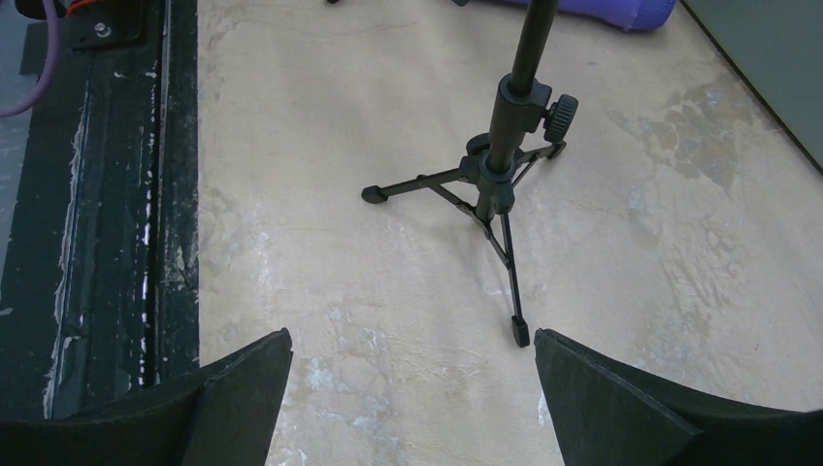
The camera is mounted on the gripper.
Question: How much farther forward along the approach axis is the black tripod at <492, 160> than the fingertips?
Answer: 119 millimetres

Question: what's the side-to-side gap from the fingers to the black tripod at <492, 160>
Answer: right 45 millimetres

